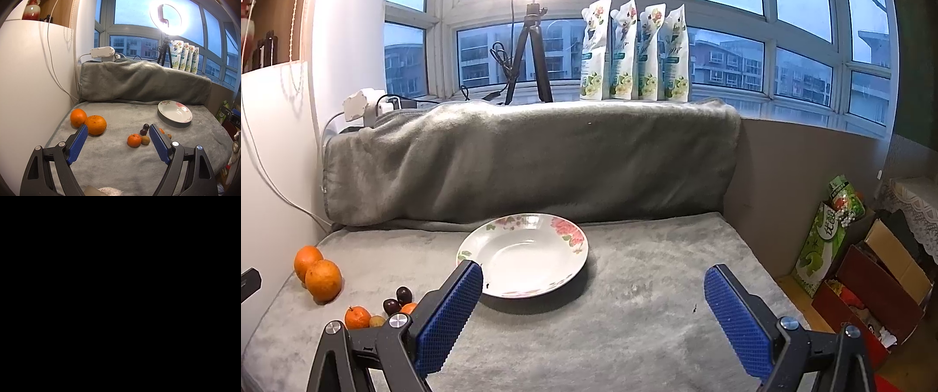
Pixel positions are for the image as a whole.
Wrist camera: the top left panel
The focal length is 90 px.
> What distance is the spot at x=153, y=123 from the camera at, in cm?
34.1
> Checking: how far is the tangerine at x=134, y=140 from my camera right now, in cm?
24.0
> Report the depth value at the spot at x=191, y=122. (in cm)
32.6
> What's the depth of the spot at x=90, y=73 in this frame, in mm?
418
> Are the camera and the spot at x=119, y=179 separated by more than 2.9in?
Yes
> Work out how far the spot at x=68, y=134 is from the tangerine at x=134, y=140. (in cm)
21.9
